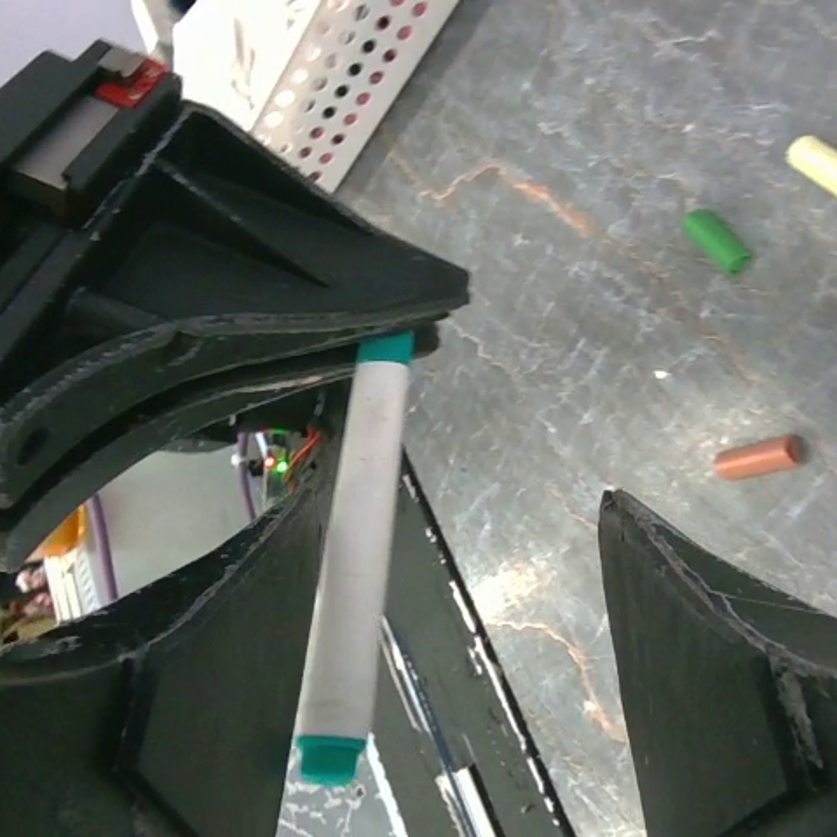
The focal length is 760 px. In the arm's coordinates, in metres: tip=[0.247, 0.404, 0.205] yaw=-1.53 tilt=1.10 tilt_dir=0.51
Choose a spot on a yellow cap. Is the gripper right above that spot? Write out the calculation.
Yellow cap: pixel (816, 161)
Going straight down, the gripper lands at: (794, 476)
Error right in the picture ≈ 0.014 m
Error up in the picture ≈ 0.119 m
Picture right, in the arm's axes = (cos(yaw), sin(yaw)) = (cos(-1.53), sin(-1.53)) = (0.041, -0.999)
Picture up, in the arm's axes = (-sin(yaw), cos(yaw)) = (0.999, 0.041)
Move = error right · picture right + error up · picture up = 0.014 · (0.041, -0.999) + 0.119 · (0.999, 0.041) = (0.119, -0.009) m
Target = tip + move = (0.247, 0.404) + (0.119, -0.009) = (0.366, 0.395) m
Distance to move = √(0.119² + (-0.009)²) = 0.119 m
Lined up (within 0.02 m)? 0.119 ≥ 0.02, so no
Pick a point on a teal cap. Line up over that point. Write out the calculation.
Teal cap: pixel (330, 750)
Going straight down, the gripper lands at: (794, 476)
Error right in the picture ≈ -0.004 m
Error up in the picture ≈ -0.041 m
Picture right, in the arm's axes = (cos(yaw), sin(yaw)) = (cos(-1.53), sin(-1.53)) = (0.041, -0.999)
Picture up, in the arm's axes = (-sin(yaw), cos(yaw)) = (0.999, 0.041)
Move = error right · picture right + error up · picture up = -0.004 · (0.041, -0.999) + (-0.041) · (0.999, 0.041) = (-0.041, 0.002) m
Target = tip + move = (0.247, 0.404) + (-0.041, 0.002) = (0.206, 0.406) m
Distance to move = √((-0.041)² + 0.002²) = 0.041 m
Lined up before moving (within 0.02 m)? 0.041 ≥ 0.02, so no
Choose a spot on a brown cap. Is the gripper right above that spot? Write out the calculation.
Brown cap: pixel (776, 454)
Going straight down, the gripper lands at: (794, 476)
Error right in the picture ≈ -0.003 m
Error up in the picture ≈ 0.009 m
Picture right, in the arm's axes = (cos(yaw), sin(yaw)) = (cos(-1.53), sin(-1.53)) = (0.041, -0.999)
Picture up, in the arm's axes = (-sin(yaw), cos(yaw)) = (0.999, 0.041)
Move = error right · picture right + error up · picture up = -0.003 · (0.041, -0.999) + 0.009 · (0.999, 0.041) = (0.009, 0.003) m
Target = tip + move = (0.247, 0.404) + (0.009, 0.003) = (0.256, 0.407) m
Distance to move = √(0.009² + 0.003²) = 0.009 m
Lined up (within 0.02 m)? 0.009 < 0.02, so yes
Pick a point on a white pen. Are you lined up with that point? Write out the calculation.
White pen: pixel (339, 684)
Going straight down, the gripper lands at: (794, 476)
Error right in the picture ≈ -0.005 m
Error up in the picture ≈ -0.031 m
Picture right, in the arm's axes = (cos(yaw), sin(yaw)) = (cos(-1.53), sin(-1.53)) = (0.041, -0.999)
Picture up, in the arm's axes = (-sin(yaw), cos(yaw)) = (0.999, 0.041)
Move = error right · picture right + error up · picture up = -0.005 · (0.041, -0.999) + (-0.031) · (0.999, 0.041) = (-0.031, 0.004) m
Target = tip + move = (0.247, 0.404) + (-0.031, 0.004) = (0.216, 0.408) m
Distance to move = √((-0.031)² + 0.004²) = 0.031 m
Lined up (within 0.02 m)? 0.031 ≥ 0.02, so no
